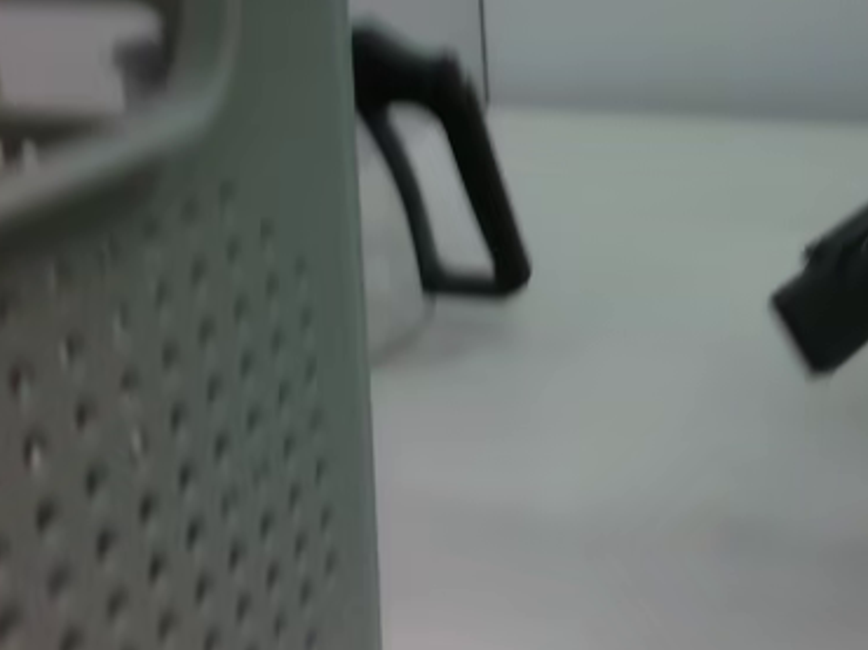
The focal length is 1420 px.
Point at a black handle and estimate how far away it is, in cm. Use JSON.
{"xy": [395, 73], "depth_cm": 47.4}
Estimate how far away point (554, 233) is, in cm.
62.8
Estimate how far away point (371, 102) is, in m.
0.483
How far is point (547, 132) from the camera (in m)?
0.789
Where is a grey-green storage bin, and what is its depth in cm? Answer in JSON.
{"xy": [102, 529], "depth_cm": 20.2}
